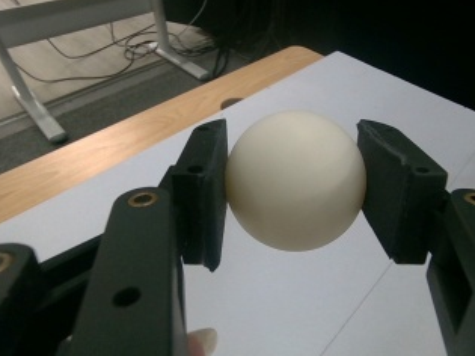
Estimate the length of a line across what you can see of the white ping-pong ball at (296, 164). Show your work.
Real size ≈ 4.5 cm
Edges: (296, 112), (296, 251)
Size in the image = 251 - 112 = 139 px
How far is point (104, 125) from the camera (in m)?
1.45
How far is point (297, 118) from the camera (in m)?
0.10
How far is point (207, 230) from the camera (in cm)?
8.6
